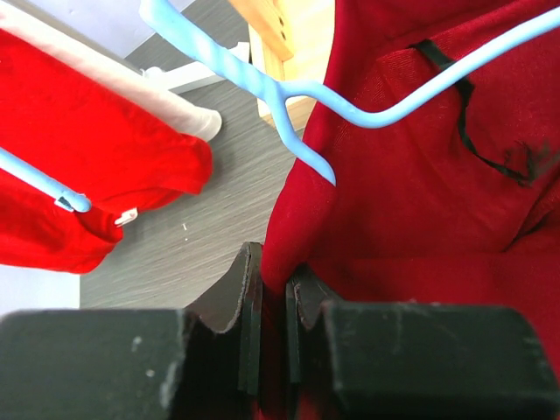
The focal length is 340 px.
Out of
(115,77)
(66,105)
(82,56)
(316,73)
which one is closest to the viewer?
(66,105)

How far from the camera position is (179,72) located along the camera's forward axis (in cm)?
49.3

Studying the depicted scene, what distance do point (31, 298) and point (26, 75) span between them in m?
0.425

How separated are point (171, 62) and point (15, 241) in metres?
0.344

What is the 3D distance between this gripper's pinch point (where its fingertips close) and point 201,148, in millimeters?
246

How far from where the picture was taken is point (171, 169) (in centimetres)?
36.0

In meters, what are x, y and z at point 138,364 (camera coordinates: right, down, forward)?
(-0.013, 0.014, 0.031)

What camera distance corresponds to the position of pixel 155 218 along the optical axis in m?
0.489

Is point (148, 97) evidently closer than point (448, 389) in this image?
No

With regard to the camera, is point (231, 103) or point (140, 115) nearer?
point (140, 115)

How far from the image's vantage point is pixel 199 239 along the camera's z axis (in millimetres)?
435

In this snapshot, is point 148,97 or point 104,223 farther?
point 104,223

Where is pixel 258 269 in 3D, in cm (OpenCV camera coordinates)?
(-0.7, 1.9, 11.5)

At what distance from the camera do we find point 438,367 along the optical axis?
0.031 meters

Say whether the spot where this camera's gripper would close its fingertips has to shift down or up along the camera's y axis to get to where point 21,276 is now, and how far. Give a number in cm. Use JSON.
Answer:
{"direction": "down", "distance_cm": 8.4}

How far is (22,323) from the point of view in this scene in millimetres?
33

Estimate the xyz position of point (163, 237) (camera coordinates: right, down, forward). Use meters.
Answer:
(-0.162, 0.035, 0.472)

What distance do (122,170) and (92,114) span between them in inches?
2.58

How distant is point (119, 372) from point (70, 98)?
1.011 ft

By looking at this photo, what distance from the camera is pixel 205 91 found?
486 mm

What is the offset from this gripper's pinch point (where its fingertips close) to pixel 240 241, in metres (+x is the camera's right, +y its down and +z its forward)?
(-0.044, 0.017, 0.251)

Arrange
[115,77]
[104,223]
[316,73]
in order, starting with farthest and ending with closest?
[104,223] → [316,73] → [115,77]

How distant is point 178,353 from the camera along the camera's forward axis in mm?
35

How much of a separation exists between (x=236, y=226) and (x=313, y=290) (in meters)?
0.322

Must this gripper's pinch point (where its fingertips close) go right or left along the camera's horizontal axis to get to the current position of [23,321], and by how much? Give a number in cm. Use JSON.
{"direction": "left", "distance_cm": 2.2}

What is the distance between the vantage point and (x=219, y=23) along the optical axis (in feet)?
1.650

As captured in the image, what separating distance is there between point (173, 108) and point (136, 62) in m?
0.299
